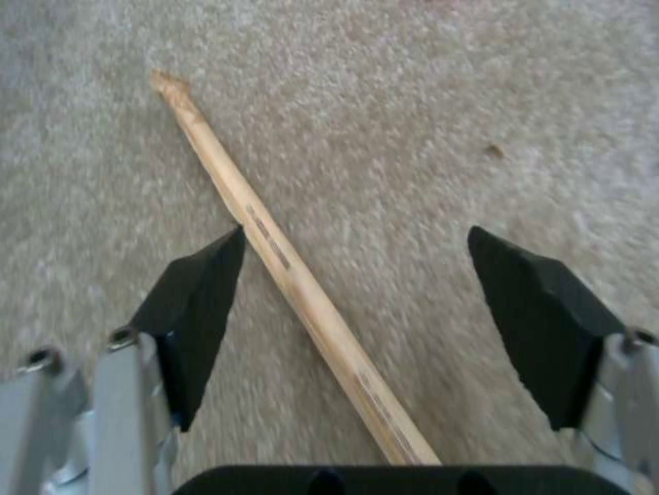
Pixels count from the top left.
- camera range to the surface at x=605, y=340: 3 inches.
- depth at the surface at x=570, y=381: 3 inches.
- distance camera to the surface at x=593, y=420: 3 inches.
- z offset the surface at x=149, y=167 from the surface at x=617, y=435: 5 inches.
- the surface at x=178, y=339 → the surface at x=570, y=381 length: 4 inches.
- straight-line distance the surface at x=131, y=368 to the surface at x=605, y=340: 4 inches.
